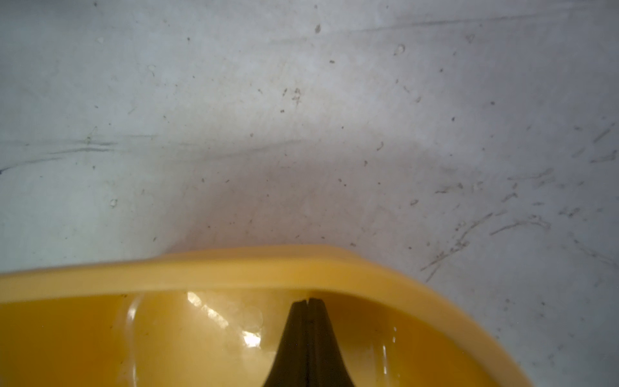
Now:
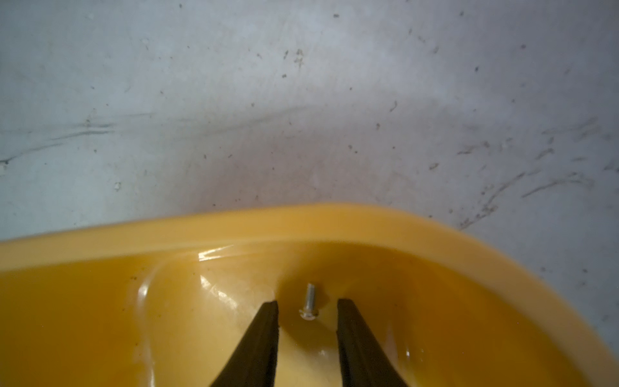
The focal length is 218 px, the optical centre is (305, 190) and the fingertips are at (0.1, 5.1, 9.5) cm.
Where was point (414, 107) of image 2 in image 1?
[398, 149]
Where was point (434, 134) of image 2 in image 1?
[415, 174]
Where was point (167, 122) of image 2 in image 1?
[168, 145]
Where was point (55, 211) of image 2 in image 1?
[46, 224]
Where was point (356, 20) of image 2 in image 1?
[349, 67]
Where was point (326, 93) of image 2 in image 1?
[320, 130]
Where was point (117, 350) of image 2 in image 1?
[103, 367]
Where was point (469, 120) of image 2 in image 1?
[446, 163]
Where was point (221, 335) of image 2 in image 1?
[208, 355]
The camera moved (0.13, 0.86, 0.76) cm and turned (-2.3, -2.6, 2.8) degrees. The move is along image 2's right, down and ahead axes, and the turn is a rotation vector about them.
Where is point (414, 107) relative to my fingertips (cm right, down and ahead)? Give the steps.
In image 1: (398, 149)
Lens distortion: small, but non-square pixels can throw off triangulation
Estimated depth: about 9.6 cm
Right of the camera: about 4.8 cm
Down from the camera: about -3.4 cm
From the fingertips = (right, down, depth) - fingertips = (4.8, -3.4, 9.6) - (0.1, 5.1, 9.5) = (4.7, -8.5, 0.1) cm
Between the fingers? no
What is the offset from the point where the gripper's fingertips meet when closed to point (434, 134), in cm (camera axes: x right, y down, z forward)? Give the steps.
In image 1: (415, 174)
Lens distortion: small, but non-square pixels can throw off triangulation
Estimated depth: about 9.6 cm
Right of the camera: about 5.7 cm
Down from the camera: about -2.3 cm
From the fingertips = (right, down, depth) - fingertips = (5.7, -2.3, 9.6) - (0.1, 5.1, 9.5) = (5.6, -7.4, 0.1) cm
Between the fingers? no
